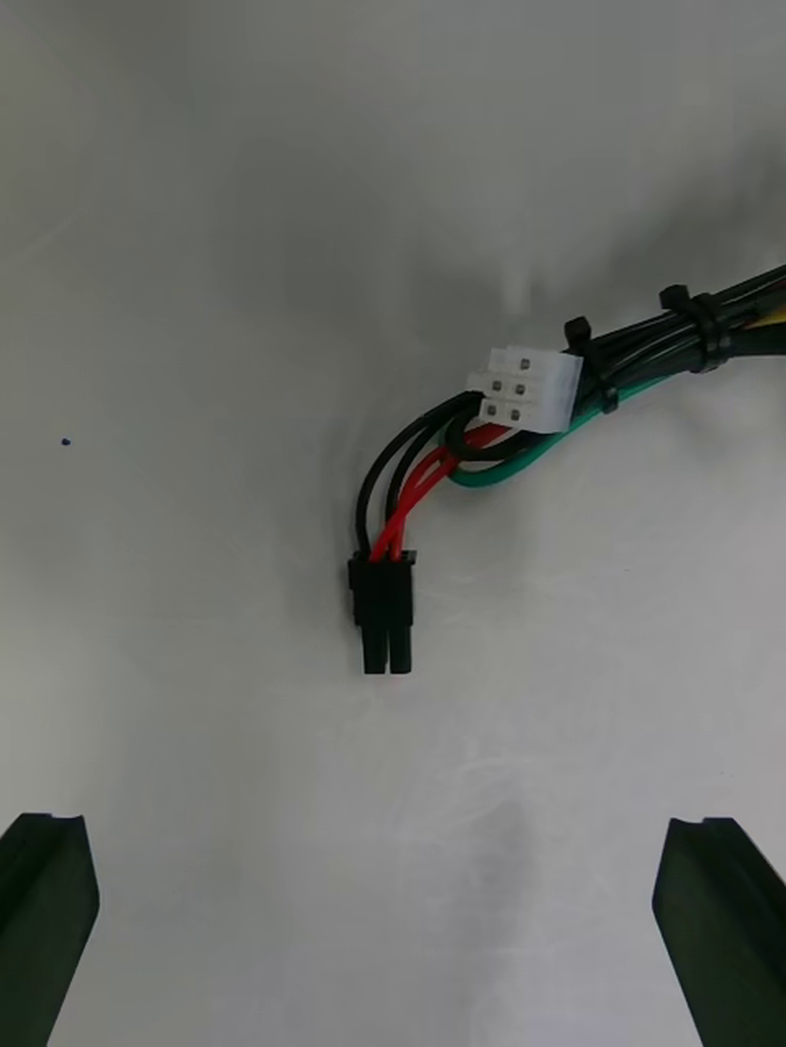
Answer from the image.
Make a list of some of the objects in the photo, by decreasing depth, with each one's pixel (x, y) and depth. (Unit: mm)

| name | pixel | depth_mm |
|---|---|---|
| black cable connector | [382, 591] | 136 |
| bundled wire harness | [508, 416] | 108 |
| white plastic connector | [523, 388] | 108 |

